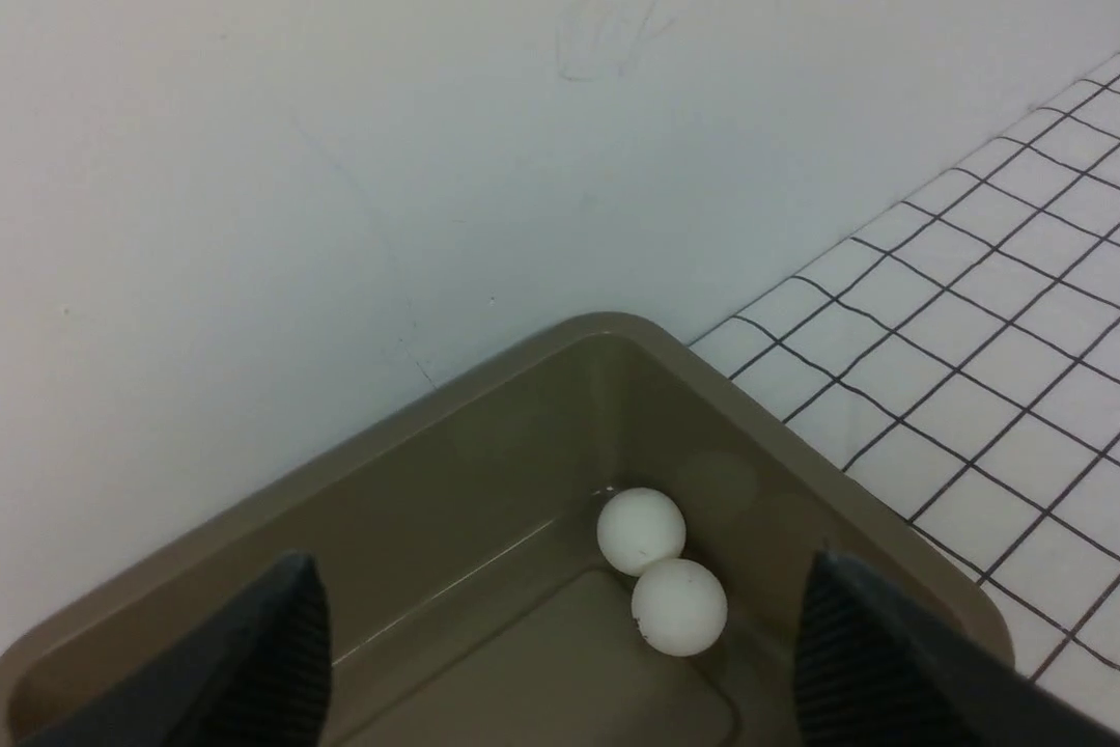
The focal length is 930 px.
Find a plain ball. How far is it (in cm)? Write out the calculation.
Pixel: (642, 522)
Edges: (599, 548), (678, 510)
Apparent size = sqrt((678 - 599)^2 + (548 - 510)^2) = 88 px
Actual size ≈ 3.9 cm
Distance from the camera = focal length * actual size / apparent size = 930 * 3.9 / 88 = 41.2 cm
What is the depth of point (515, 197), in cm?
38.2
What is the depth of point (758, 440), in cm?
37.0
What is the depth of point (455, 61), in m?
0.327
